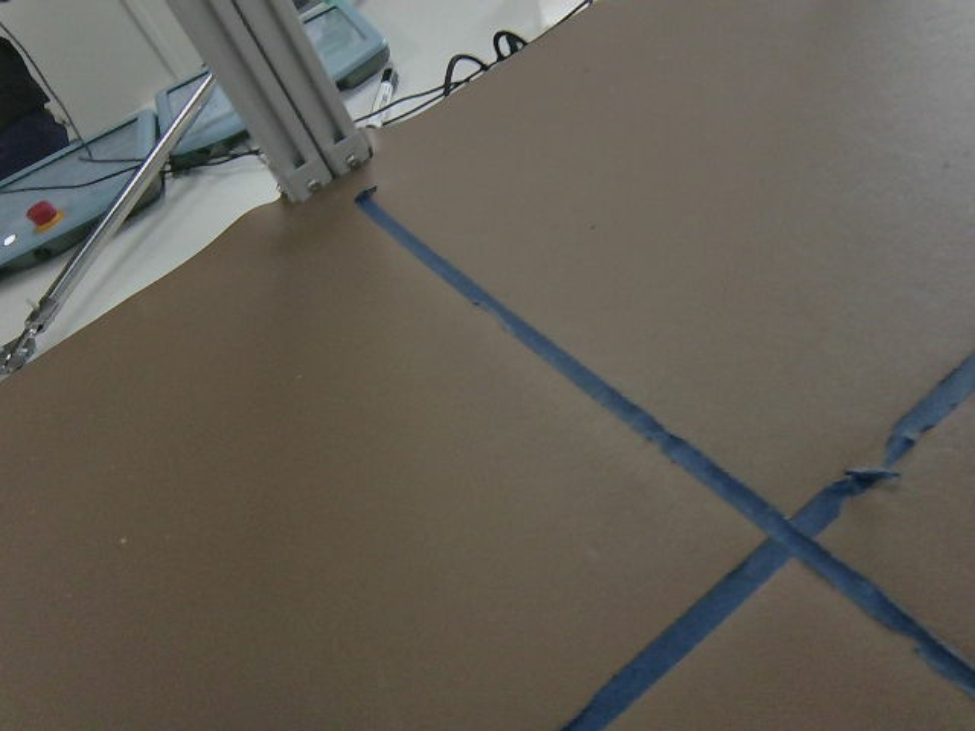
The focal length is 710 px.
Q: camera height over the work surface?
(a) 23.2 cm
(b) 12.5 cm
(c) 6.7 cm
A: (a)
